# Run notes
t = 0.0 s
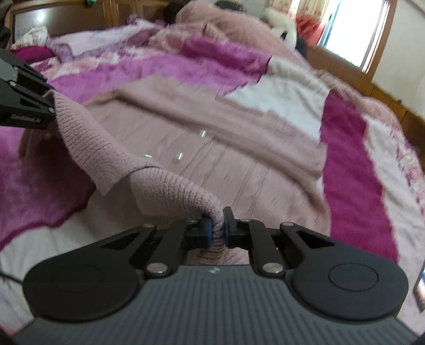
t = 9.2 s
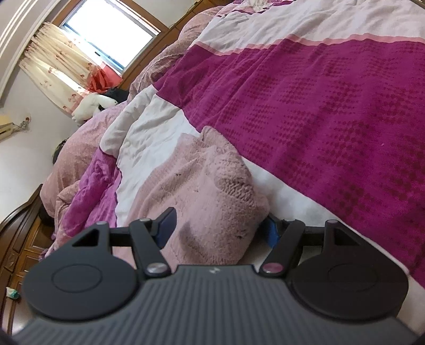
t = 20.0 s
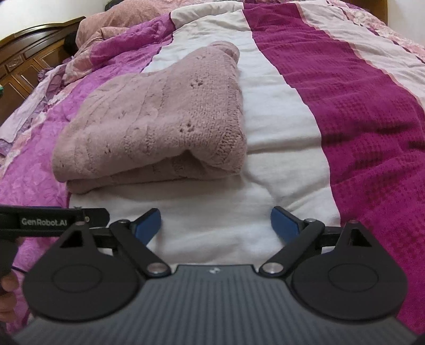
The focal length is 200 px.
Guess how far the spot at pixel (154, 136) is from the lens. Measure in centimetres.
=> 13.2
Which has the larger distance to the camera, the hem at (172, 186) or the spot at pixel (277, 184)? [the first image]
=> spot at pixel (277, 184)
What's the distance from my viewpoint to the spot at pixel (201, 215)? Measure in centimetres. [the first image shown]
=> 12.1
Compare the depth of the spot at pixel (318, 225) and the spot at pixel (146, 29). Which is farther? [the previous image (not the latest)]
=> spot at pixel (146, 29)
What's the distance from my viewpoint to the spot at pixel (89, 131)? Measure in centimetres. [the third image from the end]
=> 14.2
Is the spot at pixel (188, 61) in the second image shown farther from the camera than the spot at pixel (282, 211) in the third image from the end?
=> Yes.
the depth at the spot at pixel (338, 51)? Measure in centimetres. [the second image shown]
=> 16.5
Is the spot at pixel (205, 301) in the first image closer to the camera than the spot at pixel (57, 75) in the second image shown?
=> Yes.
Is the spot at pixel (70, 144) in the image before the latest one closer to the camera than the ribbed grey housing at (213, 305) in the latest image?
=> No.
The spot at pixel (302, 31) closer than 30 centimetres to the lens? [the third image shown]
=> No.
